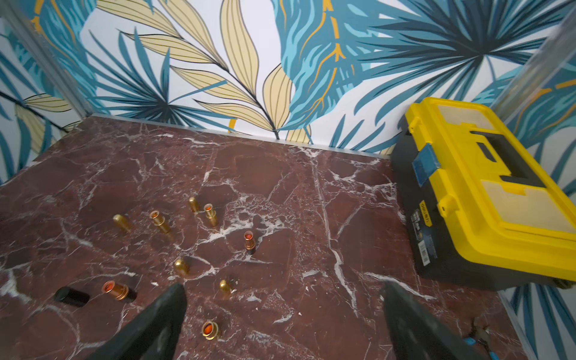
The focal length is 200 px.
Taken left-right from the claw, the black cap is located 34 centimeters left.
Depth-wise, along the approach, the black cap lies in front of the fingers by 14 centimeters.
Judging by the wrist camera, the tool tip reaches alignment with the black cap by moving down.
